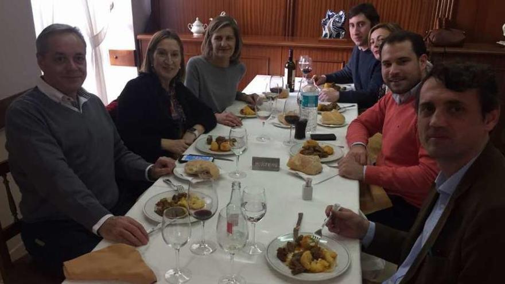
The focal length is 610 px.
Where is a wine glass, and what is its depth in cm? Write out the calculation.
Position in the image: (202, 212)
Opposite edges: (202, 255), (203, 181)
Apparent size = sqrt((203 - 202)^2 + (255 - 181)^2) = 74 px
Real size: about 23.5 cm
Distance = focal length * real size / apparent size = 610 * 23.5 / 74 = 193.7 cm
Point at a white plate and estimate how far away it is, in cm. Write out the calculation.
Position in the image: (309, 276)
Opposite edges: (265, 255), (350, 262)
Apparent size = sqrt((350 - 265)^2 + (262 - 255)^2) = 85 px
Real size: about 25.8 cm
Distance = focal length * real size / apparent size = 610 * 25.8 / 85 = 185.2 cm
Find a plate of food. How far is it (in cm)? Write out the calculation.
Position in the image: (307, 257)
Opposite edges: (266, 253), (350, 261)
Apparent size = sqrt((350 - 266)^2 + (261 - 253)^2) = 84 px
Real size: about 25.4 cm
Distance = focal length * real size / apparent size = 610 * 25.4 / 84 = 184.5 cm
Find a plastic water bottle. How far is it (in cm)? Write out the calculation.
Position in the image: (309, 105)
Opposite edges: (309, 78), (309, 135)
Apparent size = 135 - 78 = 57 px
Real size: about 29.1 cm
Distance = focal length * real size / apparent size = 610 * 29.1 / 57 = 311.4 cm
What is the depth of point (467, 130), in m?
1.742
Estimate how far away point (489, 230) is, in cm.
157.9
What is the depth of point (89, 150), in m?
2.390
